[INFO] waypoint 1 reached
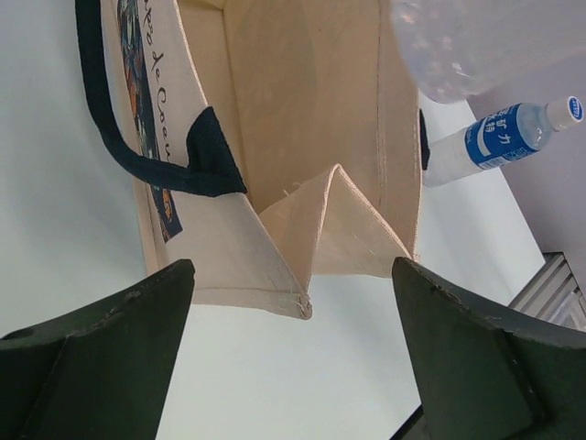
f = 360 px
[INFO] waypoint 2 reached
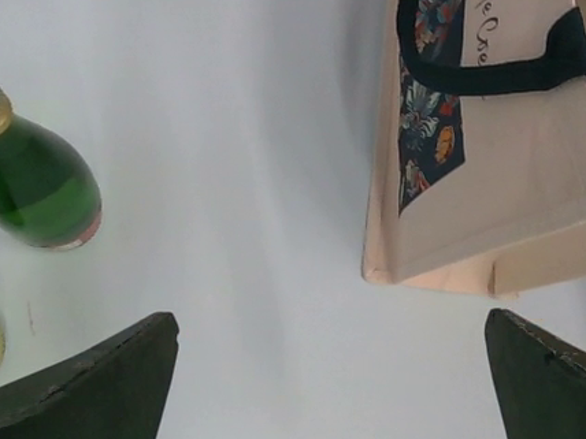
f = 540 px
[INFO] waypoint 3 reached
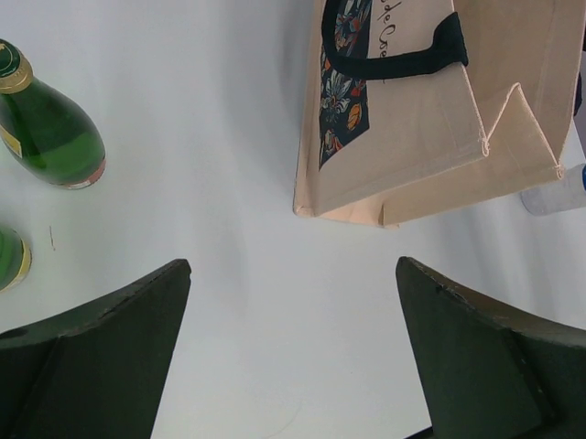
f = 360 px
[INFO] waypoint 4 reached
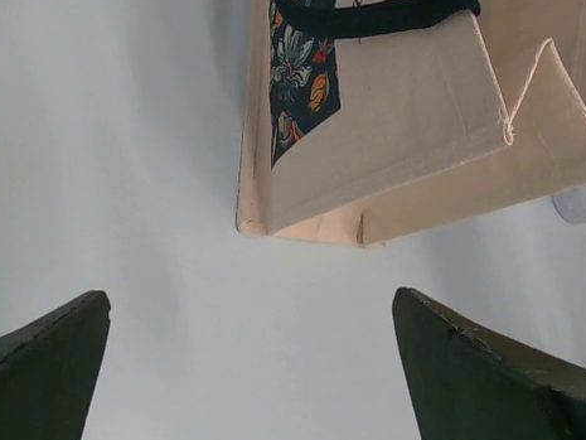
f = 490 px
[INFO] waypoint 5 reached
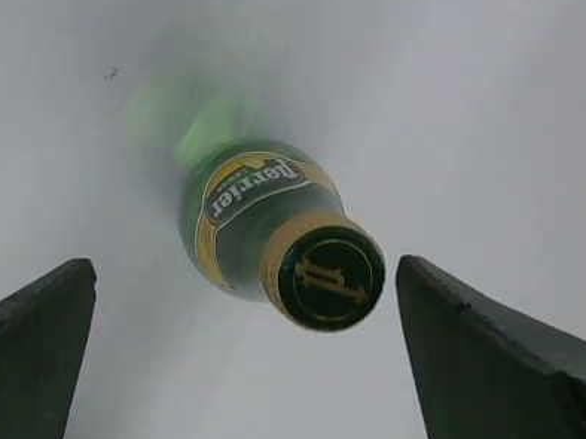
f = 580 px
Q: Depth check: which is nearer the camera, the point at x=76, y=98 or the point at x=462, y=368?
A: The nearer one is the point at x=462, y=368.
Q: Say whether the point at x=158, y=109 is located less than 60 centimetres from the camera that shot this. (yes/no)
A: Yes.
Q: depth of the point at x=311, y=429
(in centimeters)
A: About 33.7 centimetres.
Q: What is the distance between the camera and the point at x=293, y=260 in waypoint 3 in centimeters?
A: Its depth is about 43.0 centimetres.
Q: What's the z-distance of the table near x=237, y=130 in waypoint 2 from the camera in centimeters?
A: Depth: 46.7 centimetres.
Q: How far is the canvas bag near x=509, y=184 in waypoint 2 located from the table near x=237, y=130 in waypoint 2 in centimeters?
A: Estimated: 24.9 centimetres.
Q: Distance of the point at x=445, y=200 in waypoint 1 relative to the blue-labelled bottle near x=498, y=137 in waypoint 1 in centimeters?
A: Somewhere around 15.6 centimetres.
